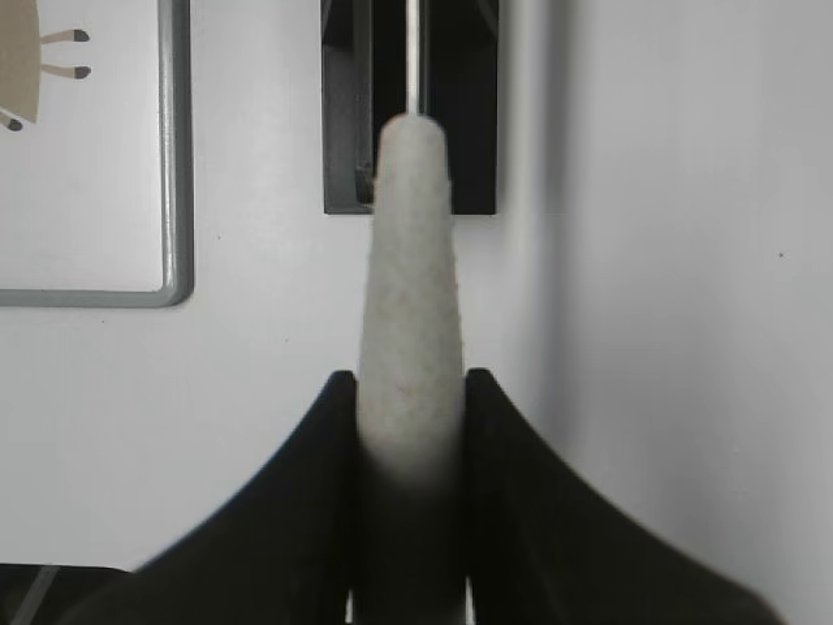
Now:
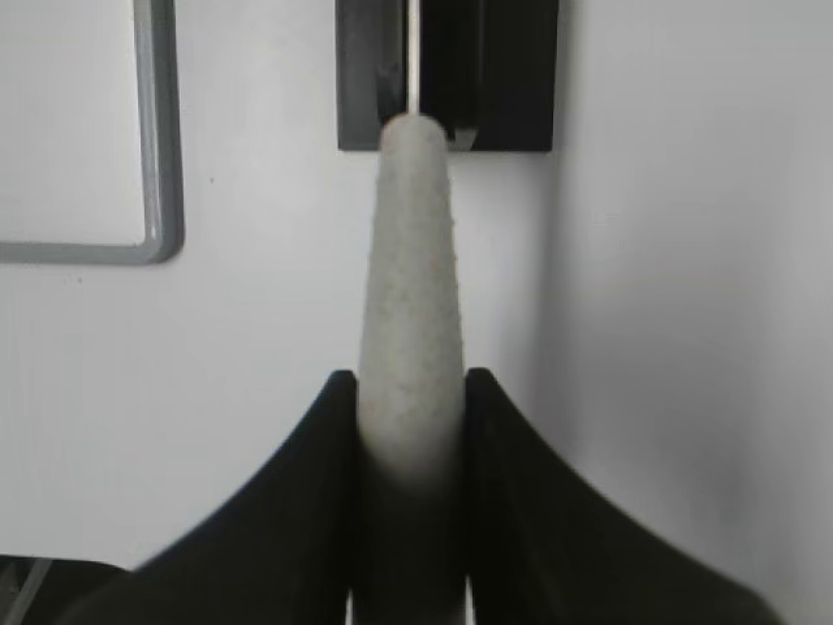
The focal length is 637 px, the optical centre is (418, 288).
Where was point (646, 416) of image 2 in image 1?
[578, 430]
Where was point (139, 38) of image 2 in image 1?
[164, 125]
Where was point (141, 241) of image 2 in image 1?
[158, 288]
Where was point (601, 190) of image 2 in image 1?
[536, 246]
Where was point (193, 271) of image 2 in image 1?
[201, 313]
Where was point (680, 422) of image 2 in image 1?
[606, 435]
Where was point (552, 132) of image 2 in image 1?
[495, 200]
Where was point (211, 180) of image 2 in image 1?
[218, 238]
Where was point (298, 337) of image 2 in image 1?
[289, 368]
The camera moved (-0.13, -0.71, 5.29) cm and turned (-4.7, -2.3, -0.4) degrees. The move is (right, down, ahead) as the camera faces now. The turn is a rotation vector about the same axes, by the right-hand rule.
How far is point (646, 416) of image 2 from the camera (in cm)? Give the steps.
Match in image 1: (578, 430)
Lens distortion: small
Without the rotation = (578, 430) rotated by (4.7, 2.3, 0.4) degrees = (602, 378)
Shift in x = 602 - 646 = -44 px
Pixels from centre = 602 - 418 = 184 px
Depth = (focal length · move right - pixels from centre · move ahead) / shift = (637 · (-0.13) - 184 · 5.29) / (-44) = (-82.81 - 973.36) / (-44) = -1056.17 / (-44) = 24.0 cm
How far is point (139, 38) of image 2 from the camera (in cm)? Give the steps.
Match in image 1: (164, 125)
Lens distortion: small
Without the rotation = (164, 125) rotated by (4.7, 2.3, 0.4) degrees = (189, 69)
Shift in x = 189 - 139 = 50 px
Pixels from centre = 189 - 418 = -229 px
Depth = (focal length · move right - pixels from centre · move ahead) / shift = (637 · (-0.13) - (-229) · 5.29) / 50 = (-82.81 - (-1211.41)) / 50 = 1128.6 / 50 = 22.6 cm
